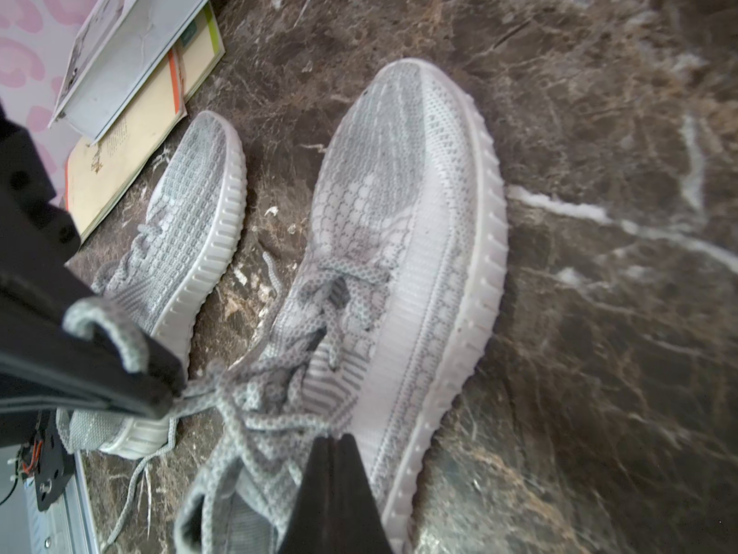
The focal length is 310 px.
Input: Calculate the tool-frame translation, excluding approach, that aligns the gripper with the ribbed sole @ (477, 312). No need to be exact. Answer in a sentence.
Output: In the plane perpendicular to the gripper's axis, the tool must move to align with the ribbed sole @ (477, 312) by 6 cm right and 2 cm up.
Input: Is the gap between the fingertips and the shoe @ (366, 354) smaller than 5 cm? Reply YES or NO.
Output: YES
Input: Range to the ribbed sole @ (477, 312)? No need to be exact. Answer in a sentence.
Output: The distance between the lens and the ribbed sole @ (477, 312) is 12 cm.
